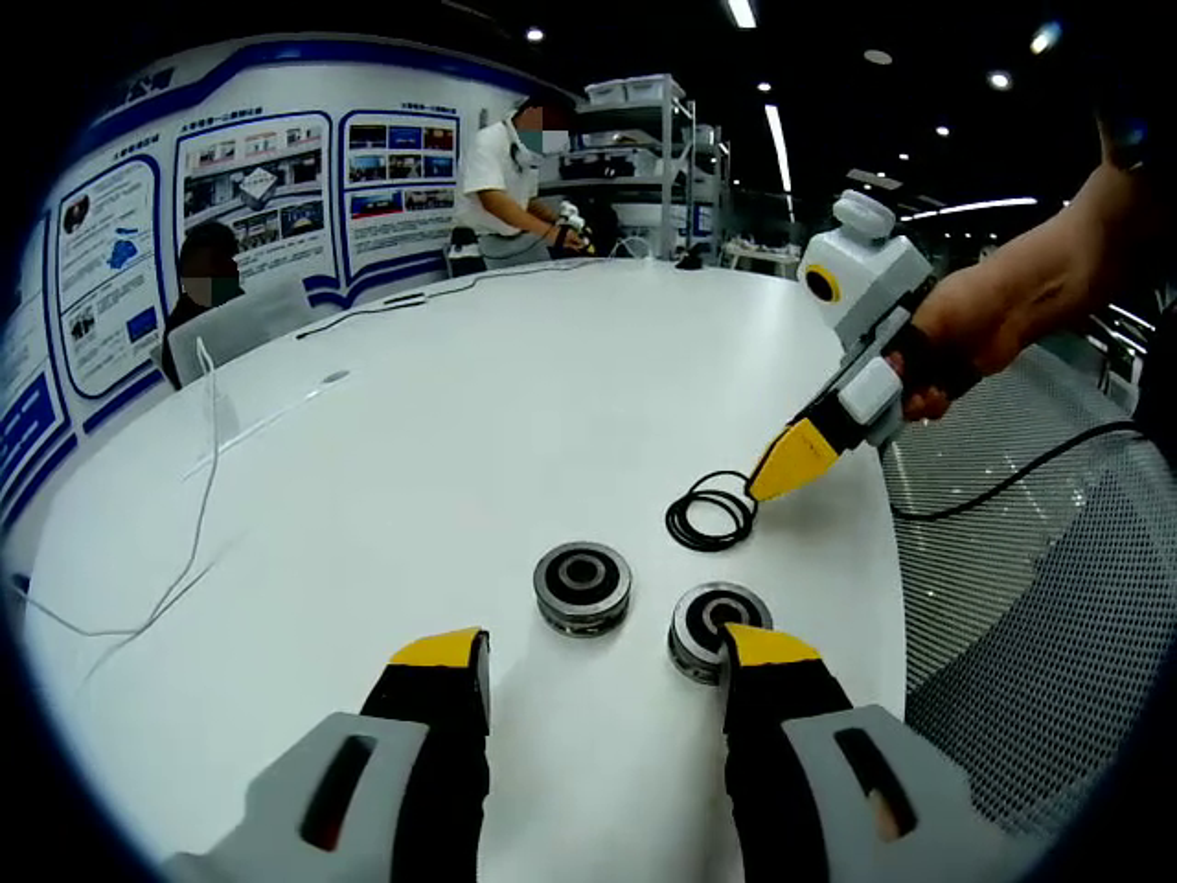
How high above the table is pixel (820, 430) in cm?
approx. 6.6 cm
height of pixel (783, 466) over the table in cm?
approx. 4.6 cm
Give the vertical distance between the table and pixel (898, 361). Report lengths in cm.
approx. 10.8 cm
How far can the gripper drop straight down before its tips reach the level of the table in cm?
approx. 4.0 cm
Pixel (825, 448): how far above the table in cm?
approx. 6.0 cm
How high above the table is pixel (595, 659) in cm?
approx. 0.0 cm
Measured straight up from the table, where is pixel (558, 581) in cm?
approx. 2.0 cm
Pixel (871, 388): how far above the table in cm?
approx. 9.4 cm
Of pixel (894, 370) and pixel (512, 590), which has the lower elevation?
pixel (512, 590)
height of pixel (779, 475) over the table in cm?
approx. 4.1 cm
